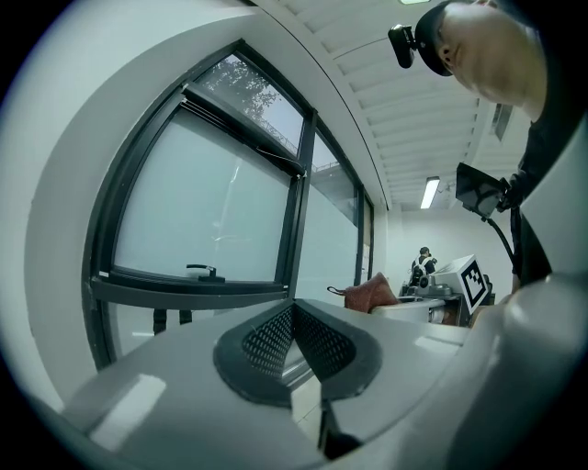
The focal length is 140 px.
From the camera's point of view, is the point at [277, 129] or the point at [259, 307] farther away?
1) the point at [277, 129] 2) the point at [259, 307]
1
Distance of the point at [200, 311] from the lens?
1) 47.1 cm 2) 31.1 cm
1
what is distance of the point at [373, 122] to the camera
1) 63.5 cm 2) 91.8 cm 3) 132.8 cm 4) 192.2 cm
3
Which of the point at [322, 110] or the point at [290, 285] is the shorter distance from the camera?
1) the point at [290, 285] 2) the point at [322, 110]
1
